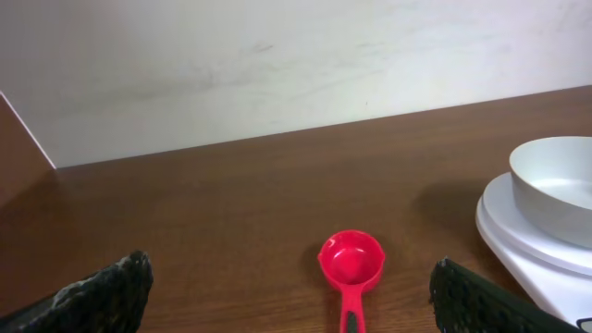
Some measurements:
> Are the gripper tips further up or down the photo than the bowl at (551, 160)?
down
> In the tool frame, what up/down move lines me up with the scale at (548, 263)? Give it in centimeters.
10 cm down
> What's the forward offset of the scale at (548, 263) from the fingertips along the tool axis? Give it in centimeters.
11 cm
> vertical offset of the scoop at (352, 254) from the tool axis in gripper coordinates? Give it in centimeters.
14 cm down
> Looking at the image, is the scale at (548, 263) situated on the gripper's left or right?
right
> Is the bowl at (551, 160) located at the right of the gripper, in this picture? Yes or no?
yes
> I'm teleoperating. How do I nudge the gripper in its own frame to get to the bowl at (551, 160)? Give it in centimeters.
26 cm right, 5 cm down, 20 cm forward
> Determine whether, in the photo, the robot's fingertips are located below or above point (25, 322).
above
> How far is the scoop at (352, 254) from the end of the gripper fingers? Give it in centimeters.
23 cm
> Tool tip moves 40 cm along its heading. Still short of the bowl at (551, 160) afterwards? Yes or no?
no
